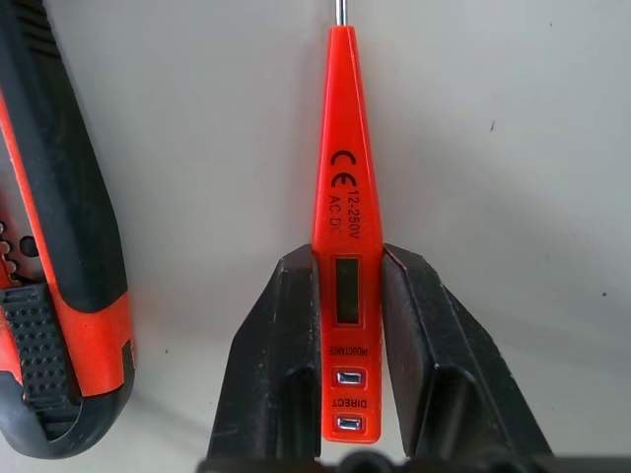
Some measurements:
Tell me how far into the scene the surface at <387, 239> sits, measured from the camera. (Unit: cm)
Answer:
9.9 cm
What's the range from the camera to the surface at <606, 287> (cm)?
Answer:
10.0 cm
Where along the depth axis is the surface at <241, 38>, counting from the camera (cm)?
Answer:
8.7 cm
Find the distance between the surface at <120, 23> and the camera. (Unit: cm)
Answer:
8.6 cm
How far away does the surface at <251, 274> sit from the point where this was shot (cm)?
Answer:
10.4 cm
